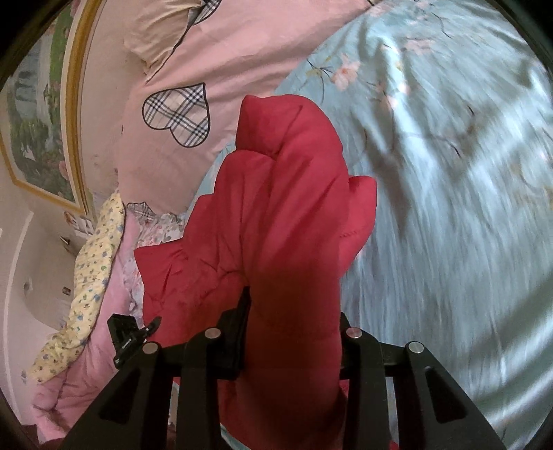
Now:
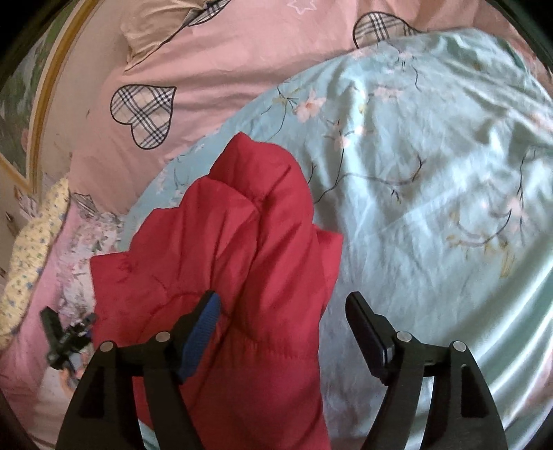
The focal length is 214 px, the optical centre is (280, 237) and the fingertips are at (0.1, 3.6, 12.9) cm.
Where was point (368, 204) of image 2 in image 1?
[429, 164]
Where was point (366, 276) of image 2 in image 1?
[439, 242]
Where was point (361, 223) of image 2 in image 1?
[426, 186]
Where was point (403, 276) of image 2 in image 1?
[475, 240]
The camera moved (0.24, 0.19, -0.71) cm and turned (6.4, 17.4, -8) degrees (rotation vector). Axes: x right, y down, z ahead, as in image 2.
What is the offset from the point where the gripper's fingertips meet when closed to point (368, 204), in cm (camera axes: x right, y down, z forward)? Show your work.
Match in image 1: (429, 164)
Lens distortion: too large to triangulate
Depth ≈ 19.1 cm
Right of the camera ≈ 8.4 cm
Down from the camera ≈ -3.2 cm
From the fingertips = (right, down, depth) − fingertips = (8.4, -3.2, 19.1) − (0.1, 3.6, 12.9) = (8.3, -6.8, 6.2) cm
Between the fingers? no
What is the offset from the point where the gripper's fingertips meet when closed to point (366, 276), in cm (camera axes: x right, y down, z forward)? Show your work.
Match in image 1: (439, 242)
Lens distortion: too large to triangulate
Depth ≈ 16.2 cm
Right of the camera ≈ 7.0 cm
Down from the camera ≈ 3.2 cm
From the fingertips = (right, down, depth) − fingertips = (7.0, 3.2, 16.2) − (0.1, 3.6, 12.9) = (6.9, -0.4, 3.3) cm
Between the fingers? no
